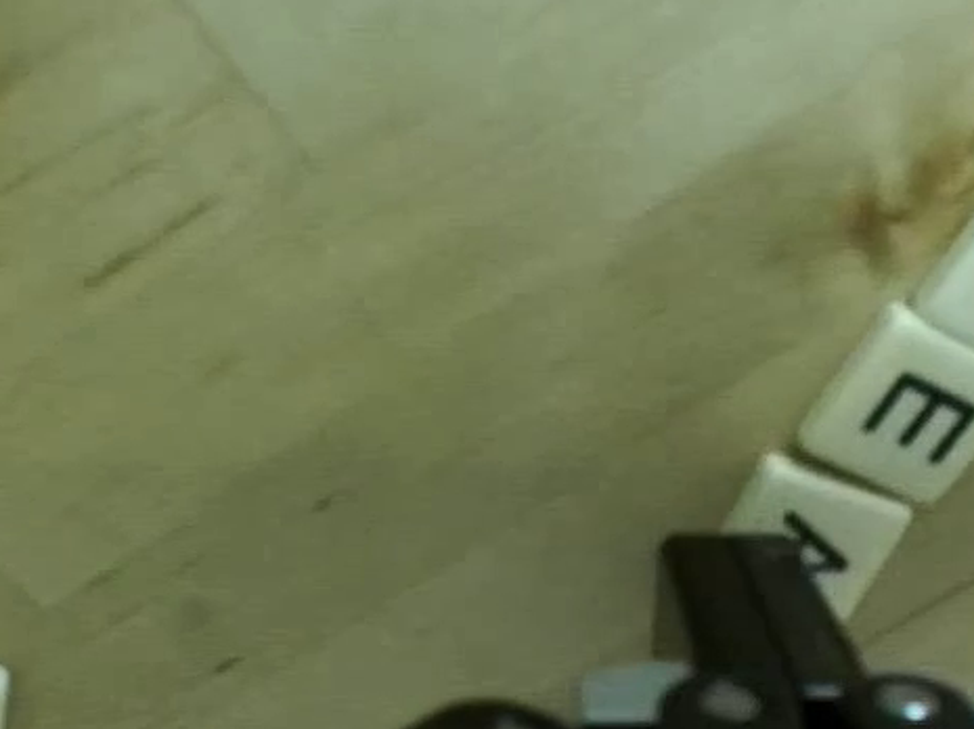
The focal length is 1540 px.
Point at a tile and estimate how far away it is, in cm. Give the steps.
Location: (910, 411)
Edges: (861, 479), (962, 343)
Size in pixels = sqrt((962 - 861)^2 + (479 - 343)^2) = 169 px
Real size: about 1.9 cm
Distance = focal length * real size / size in pixels = 1540 * 1.9 / 169 = 17.3 cm
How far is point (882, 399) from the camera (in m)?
0.167
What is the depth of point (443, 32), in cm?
14.3
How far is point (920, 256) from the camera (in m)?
0.162
